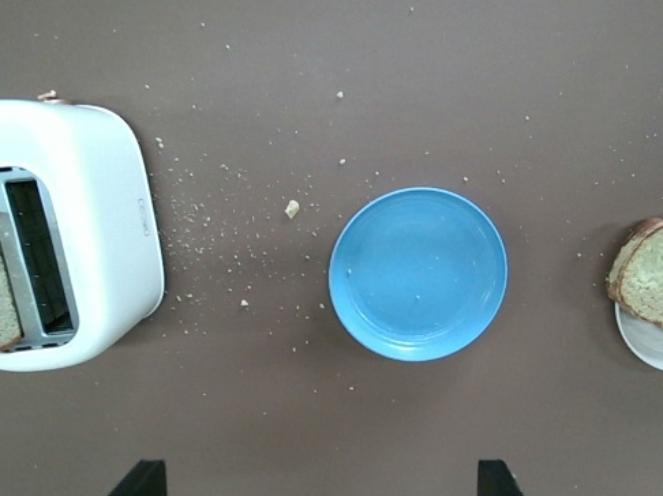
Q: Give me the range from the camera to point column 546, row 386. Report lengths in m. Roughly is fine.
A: 0.63
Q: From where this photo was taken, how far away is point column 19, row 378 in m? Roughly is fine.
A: 0.63
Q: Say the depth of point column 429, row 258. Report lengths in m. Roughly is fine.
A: 0.59
